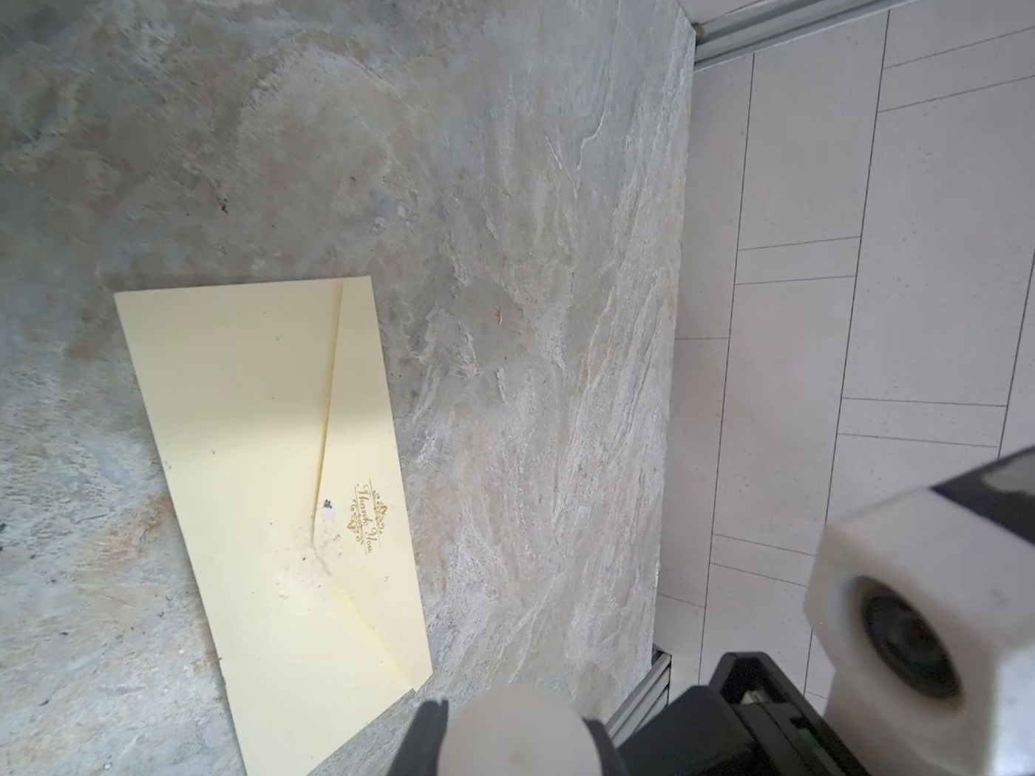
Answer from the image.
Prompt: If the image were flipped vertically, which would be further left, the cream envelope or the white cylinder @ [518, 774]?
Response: the cream envelope

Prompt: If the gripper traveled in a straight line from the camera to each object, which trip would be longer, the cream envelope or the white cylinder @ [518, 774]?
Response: the cream envelope

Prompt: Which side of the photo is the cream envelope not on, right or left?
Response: right

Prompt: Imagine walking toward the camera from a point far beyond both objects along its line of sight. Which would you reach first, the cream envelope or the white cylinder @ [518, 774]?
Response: the cream envelope

